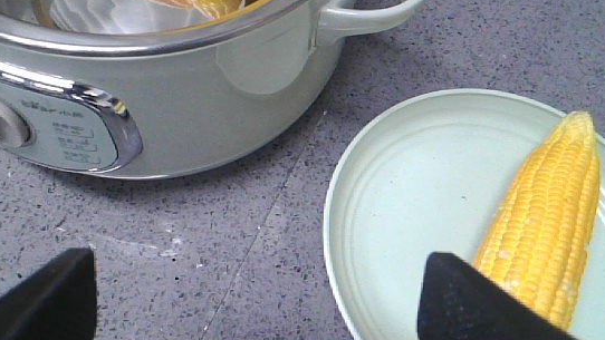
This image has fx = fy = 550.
Q: Suppose a check flags an error unless the corn sits right of the gripper from the camera's view. Would the check pass? Format: JSON
A: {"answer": "yes"}
Q: In a sideways sweep starting at the far right edge of the camera view, does the gripper line up with the corn after or before its current spot? Format: JSON
A: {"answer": "before"}
Q: If this image were split down the middle into two tiles, which tile would hold the pale plate at 421,181, left or right? Format: JSON
A: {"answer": "right"}
